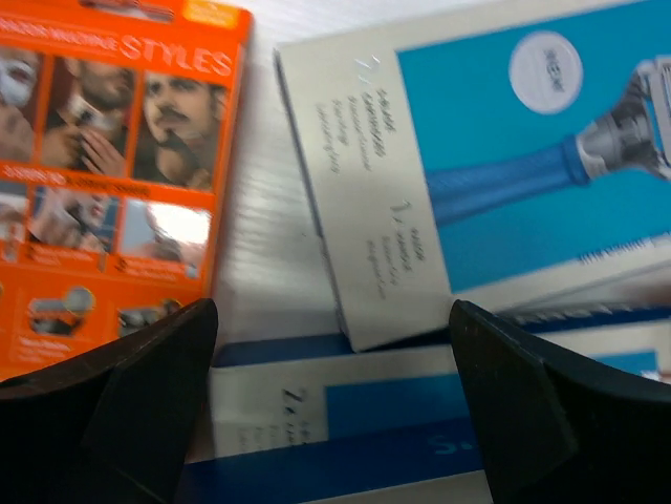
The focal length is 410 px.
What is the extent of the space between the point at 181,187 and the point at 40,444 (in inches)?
4.13

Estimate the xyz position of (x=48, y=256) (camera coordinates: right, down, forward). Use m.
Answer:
(-0.103, 0.002, 0.147)

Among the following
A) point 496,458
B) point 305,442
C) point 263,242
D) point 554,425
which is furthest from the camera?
point 263,242

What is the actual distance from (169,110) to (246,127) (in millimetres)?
33

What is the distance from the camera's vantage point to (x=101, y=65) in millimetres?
148

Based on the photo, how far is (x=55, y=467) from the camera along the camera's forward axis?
0.218ft

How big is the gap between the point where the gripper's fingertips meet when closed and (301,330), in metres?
0.035

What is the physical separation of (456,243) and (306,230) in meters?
0.063

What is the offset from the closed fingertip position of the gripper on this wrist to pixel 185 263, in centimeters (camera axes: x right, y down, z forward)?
(-5.2, -1.4, 0.3)

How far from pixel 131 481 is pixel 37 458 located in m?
0.032

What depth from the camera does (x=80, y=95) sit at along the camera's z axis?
0.147 m

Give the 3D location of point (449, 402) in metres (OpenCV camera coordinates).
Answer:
(0.042, 0.055, 0.150)

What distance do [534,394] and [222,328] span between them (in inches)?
5.05

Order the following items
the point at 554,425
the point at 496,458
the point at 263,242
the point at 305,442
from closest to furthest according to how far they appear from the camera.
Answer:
the point at 554,425 < the point at 496,458 < the point at 305,442 < the point at 263,242

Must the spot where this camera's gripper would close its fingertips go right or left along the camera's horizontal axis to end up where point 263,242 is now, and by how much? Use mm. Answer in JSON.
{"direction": "left", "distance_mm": 27}

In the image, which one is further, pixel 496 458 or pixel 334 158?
pixel 334 158

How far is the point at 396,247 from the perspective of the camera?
0.483 ft

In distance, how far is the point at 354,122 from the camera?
5.71 inches

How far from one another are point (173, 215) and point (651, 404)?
0.145 m

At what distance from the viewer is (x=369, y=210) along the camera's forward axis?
0.146 m

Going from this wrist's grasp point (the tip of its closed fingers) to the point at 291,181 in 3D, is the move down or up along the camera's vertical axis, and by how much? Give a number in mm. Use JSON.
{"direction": "up", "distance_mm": 48}

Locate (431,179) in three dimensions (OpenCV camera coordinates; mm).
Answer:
(35, -26, 148)

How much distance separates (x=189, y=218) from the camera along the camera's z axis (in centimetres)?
15.3

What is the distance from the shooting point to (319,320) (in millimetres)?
180

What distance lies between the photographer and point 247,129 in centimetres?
17.5

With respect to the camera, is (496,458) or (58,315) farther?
(58,315)

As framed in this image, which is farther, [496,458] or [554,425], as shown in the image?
[496,458]
